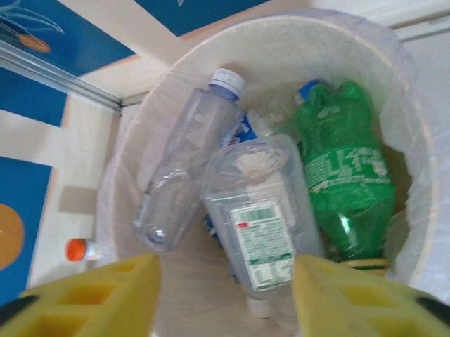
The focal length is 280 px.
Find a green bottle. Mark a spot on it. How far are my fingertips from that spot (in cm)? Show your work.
Where the fingertips would meet: at (227, 267), depth ≈ 9.4 cm
Green bottle: at (340, 168), depth ≈ 19.5 cm
Ahead = object depth − fingertip depth = 19.5 − 9.4 = 10.1 cm
Right of the fingertips ≈ 8.1 cm
Down from the fingertips ≈ -3.3 cm
Straight-line distance = √(ahead² + right² + down²) = √(10.1² + 8.1² + (-3.3)²) = 13.4 cm
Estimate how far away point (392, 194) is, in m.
0.188
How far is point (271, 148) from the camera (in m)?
0.165
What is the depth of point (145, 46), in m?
0.582
